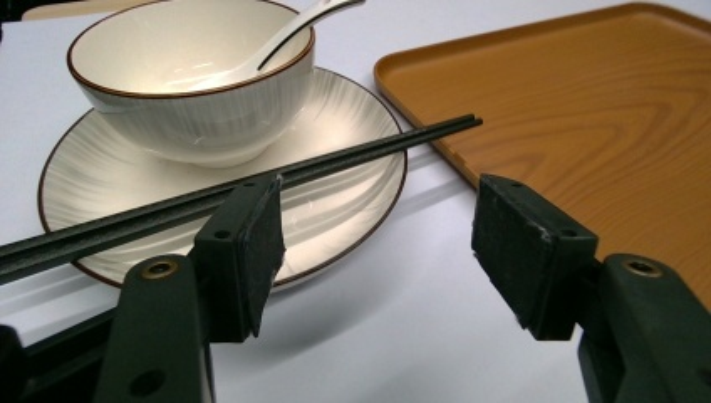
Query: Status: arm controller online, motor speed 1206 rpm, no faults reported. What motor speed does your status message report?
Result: The reported motor speed is 1206 rpm.
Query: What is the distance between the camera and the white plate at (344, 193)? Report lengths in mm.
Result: Seen from the camera, the white plate at (344, 193) lies at a depth of 203 millimeters.
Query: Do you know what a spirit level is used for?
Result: A spirit level is used to check whether a surface is perfectly horizontal or vertical.
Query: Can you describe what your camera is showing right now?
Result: My open black gripper is over a white table set with some white tableware, dark chopsticks and a brown wood-grain tray.
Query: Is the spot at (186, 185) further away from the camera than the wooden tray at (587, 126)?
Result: No.
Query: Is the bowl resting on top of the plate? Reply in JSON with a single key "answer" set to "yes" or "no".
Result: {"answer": "yes"}
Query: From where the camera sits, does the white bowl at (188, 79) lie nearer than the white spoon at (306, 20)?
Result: No.
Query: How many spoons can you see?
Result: I can see one spoon.
